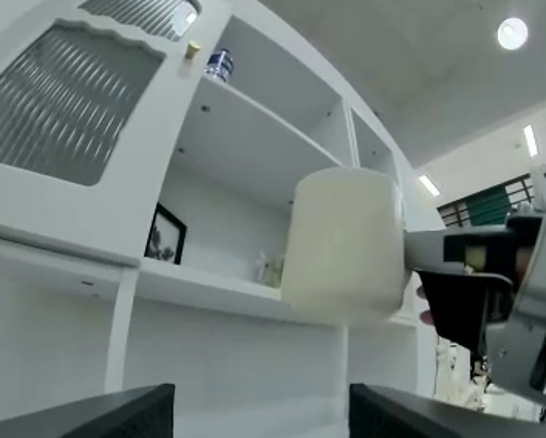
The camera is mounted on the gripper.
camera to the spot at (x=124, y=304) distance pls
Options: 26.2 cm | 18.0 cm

18.0 cm

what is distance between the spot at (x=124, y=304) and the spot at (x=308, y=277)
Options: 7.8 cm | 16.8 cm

16.8 cm

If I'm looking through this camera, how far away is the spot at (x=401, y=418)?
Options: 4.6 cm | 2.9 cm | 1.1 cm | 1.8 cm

4.6 cm

